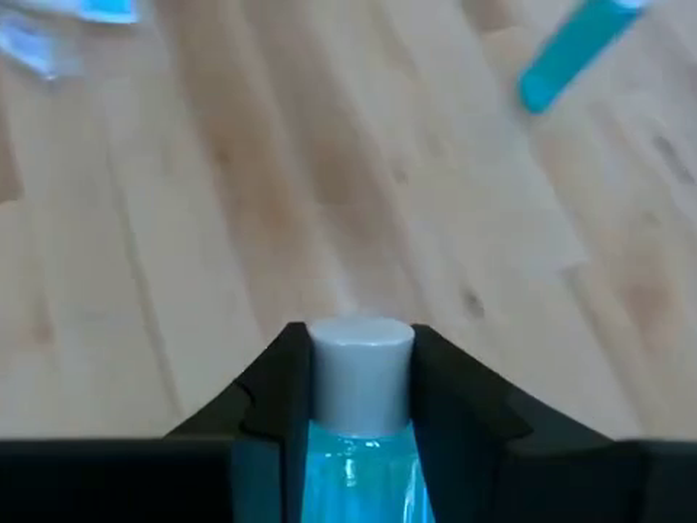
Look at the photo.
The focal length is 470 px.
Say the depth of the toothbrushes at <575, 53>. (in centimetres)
24.4
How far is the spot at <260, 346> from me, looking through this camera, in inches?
8.3
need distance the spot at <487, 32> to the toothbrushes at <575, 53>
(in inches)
2.6
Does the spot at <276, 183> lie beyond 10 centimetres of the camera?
Yes.
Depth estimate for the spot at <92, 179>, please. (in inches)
8.6
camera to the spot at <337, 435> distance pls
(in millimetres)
92
